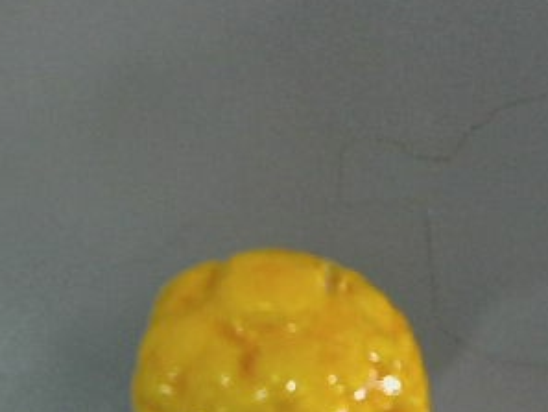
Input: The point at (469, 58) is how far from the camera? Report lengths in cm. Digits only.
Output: 19.2
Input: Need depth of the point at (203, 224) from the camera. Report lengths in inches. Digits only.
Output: 8.0
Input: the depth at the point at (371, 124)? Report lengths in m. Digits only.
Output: 0.197
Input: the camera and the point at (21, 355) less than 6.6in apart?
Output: no
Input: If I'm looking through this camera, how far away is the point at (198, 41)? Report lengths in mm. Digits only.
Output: 193
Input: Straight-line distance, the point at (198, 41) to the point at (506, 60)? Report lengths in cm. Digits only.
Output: 6.9
